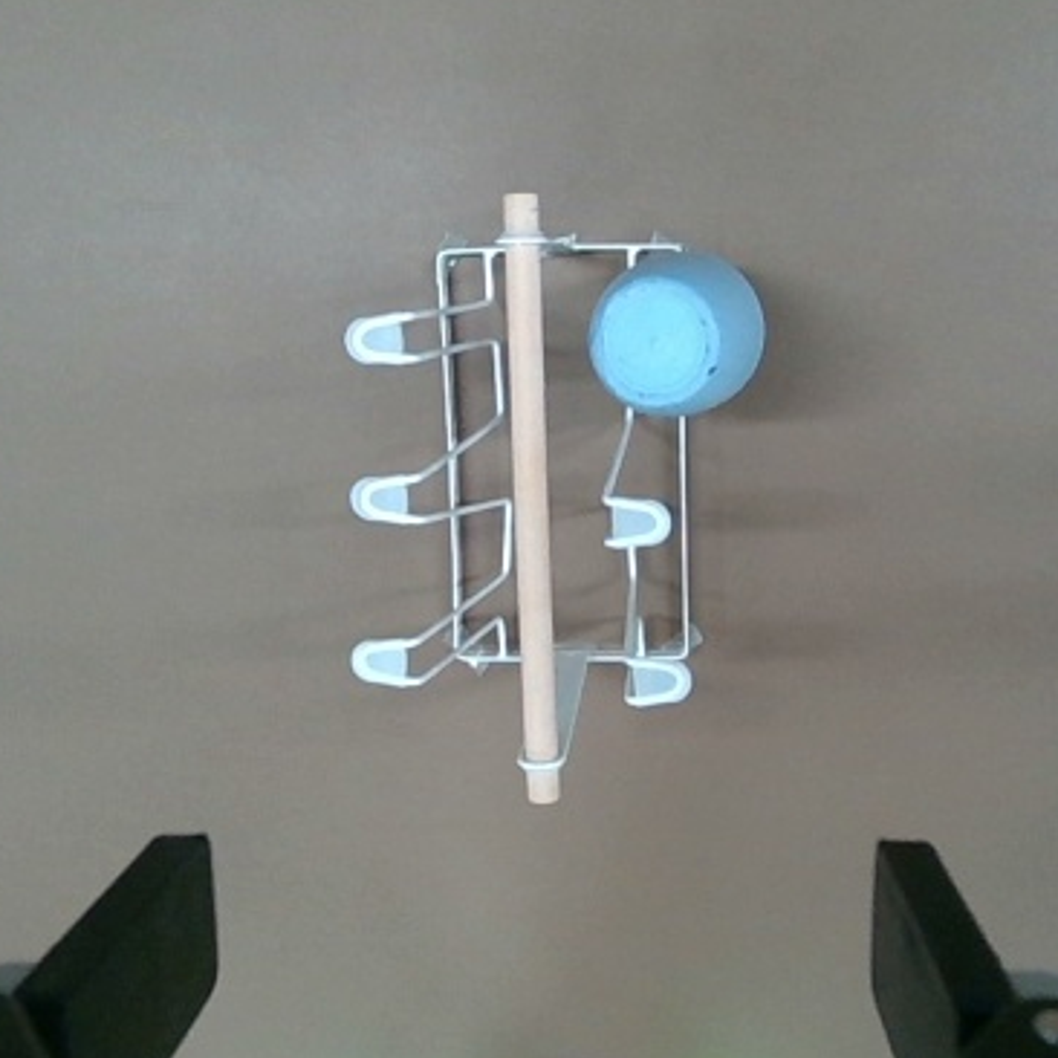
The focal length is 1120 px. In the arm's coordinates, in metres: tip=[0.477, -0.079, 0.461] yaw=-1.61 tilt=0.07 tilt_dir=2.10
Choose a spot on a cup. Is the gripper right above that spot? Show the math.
Cup: pixel (677, 336)
Spot straight below the gripper: (631, 540)
Gap right in the picture ≈ 0.021 m
Gap up in the picture ≈ 0.084 m
Picture right, in the arm's axes = (cos(yaw), sin(yaw)) = (cos(-1.61), sin(-1.61)) = (-0.039, -0.999)
Picture up, in the arm's axes = (-sin(yaw), cos(yaw)) = (0.999, -0.039)
Move = gap right · picture right + gap up · picture up = 0.021 · (-0.039, -0.999) + 0.084 · (0.999, -0.039) = (0.083, -0.024) m
Goal = tip + move = (0.477, -0.079) + (0.083, -0.024) = (0.560, -0.103) m
Distance to move = √(0.083² + (-0.024)²) = 0.086 m
Lined up (within 0.02 m)? 0.086 ≥ 0.02, so no
